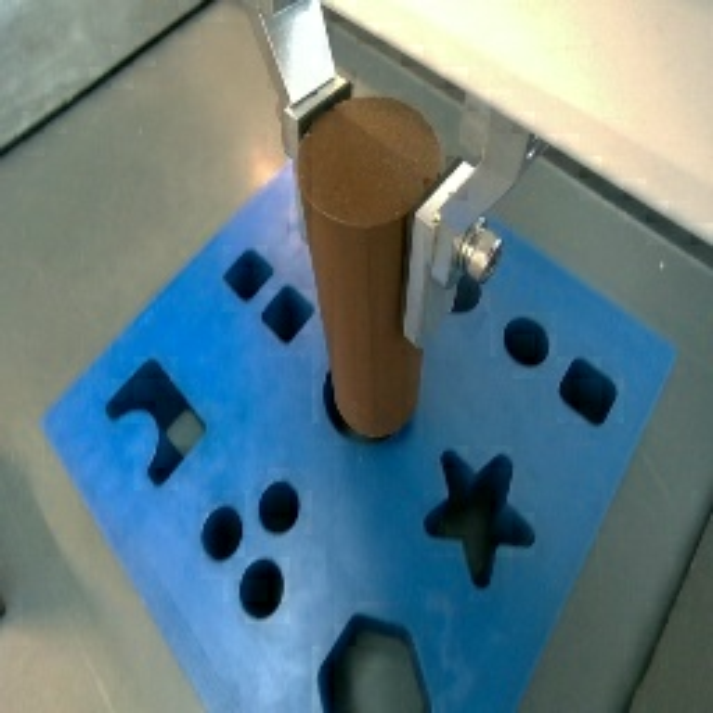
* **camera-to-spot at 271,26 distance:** 11.7 centimetres
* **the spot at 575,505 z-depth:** 18.5 centimetres
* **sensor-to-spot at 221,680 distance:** 16.8 centimetres
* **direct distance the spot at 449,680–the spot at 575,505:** 7.7 centimetres
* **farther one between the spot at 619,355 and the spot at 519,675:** the spot at 619,355
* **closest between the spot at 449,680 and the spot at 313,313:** the spot at 449,680
